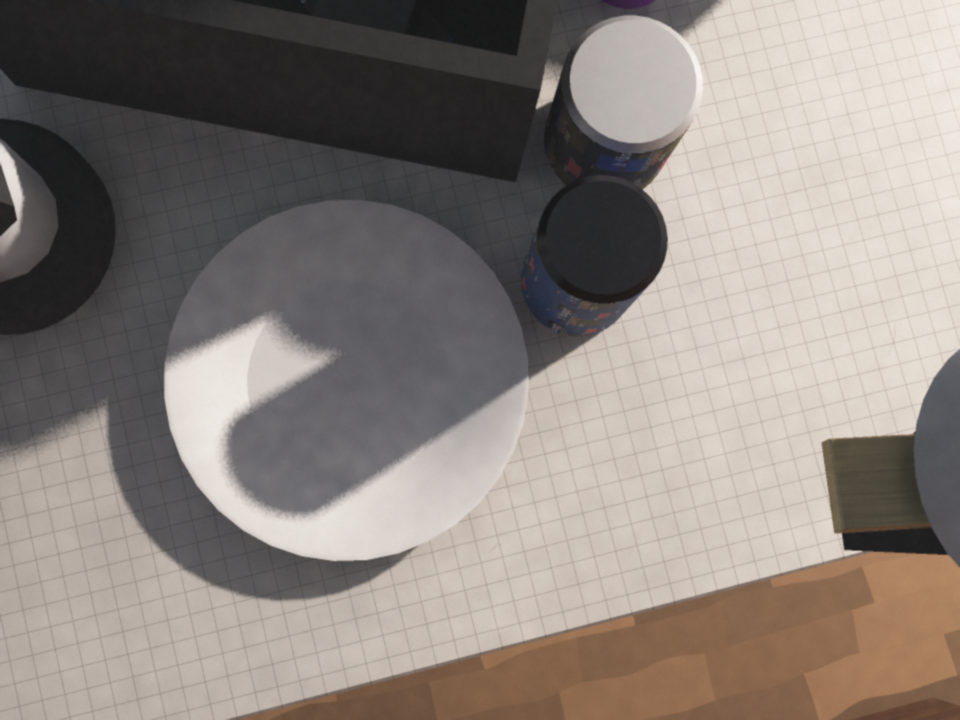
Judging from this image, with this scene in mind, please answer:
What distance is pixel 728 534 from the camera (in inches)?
31.12

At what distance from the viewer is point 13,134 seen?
0.767 metres

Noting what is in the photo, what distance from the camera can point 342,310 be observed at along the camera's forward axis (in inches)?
31.23

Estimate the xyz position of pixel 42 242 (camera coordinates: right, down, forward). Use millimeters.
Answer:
(-238, -64, 744)

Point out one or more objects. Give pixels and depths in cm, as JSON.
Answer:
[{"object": "plate", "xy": [346, 380], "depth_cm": 78.8}]

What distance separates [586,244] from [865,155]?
0.236 m

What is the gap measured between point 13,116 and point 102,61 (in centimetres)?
10.7

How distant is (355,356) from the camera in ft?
2.592

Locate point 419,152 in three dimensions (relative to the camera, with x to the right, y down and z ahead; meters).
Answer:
(-0.035, -0.119, 0.786)

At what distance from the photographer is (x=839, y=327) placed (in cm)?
80.9

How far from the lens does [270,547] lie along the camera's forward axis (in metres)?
0.778

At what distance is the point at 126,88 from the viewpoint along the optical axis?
0.769 m

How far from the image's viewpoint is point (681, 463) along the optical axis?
31.28 inches

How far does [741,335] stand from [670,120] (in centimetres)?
15.8

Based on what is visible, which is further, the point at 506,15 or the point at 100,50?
the point at 506,15

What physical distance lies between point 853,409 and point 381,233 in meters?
0.294

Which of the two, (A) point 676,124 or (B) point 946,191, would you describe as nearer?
(A) point 676,124

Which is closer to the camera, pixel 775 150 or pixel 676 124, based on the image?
pixel 676 124
